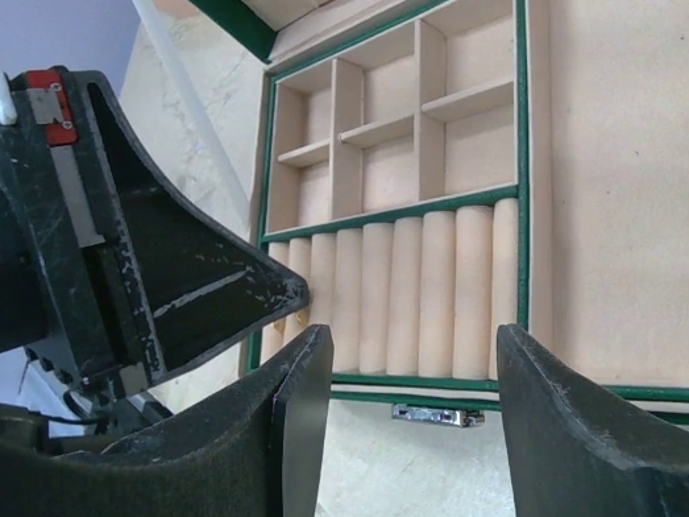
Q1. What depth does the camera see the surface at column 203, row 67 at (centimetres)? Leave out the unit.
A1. 50.1

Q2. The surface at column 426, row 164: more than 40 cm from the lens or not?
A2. nope

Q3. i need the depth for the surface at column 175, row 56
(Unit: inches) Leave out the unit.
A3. 10.7

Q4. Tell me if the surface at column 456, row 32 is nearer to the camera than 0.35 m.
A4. yep

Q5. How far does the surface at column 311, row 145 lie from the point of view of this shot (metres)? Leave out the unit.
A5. 0.282

